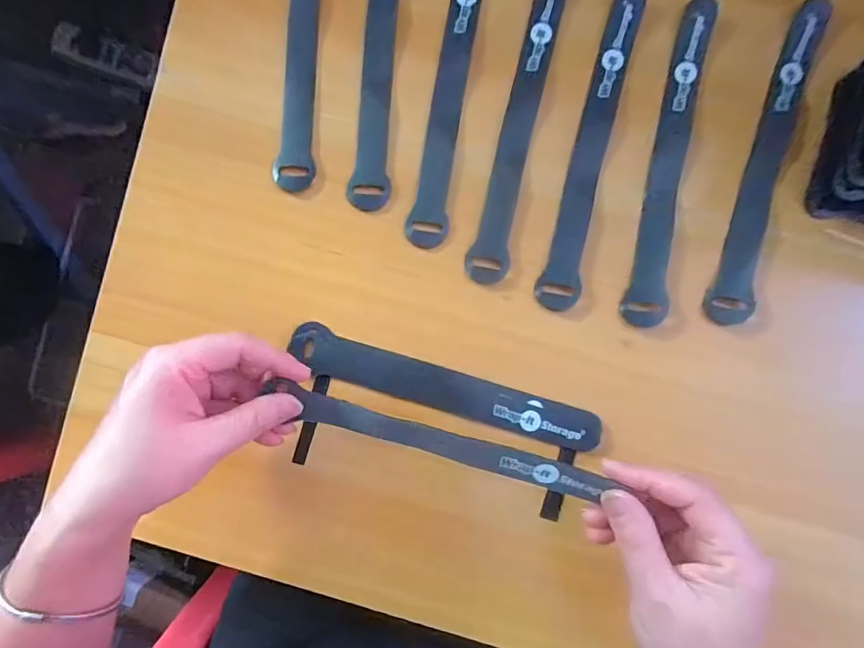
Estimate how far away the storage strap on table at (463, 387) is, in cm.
30.5
